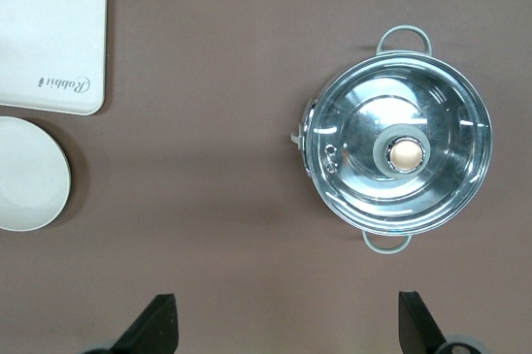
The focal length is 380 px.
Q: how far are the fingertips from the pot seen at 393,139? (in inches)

Close to 12.4 inches.

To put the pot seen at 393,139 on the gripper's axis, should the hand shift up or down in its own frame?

The gripper should go up.

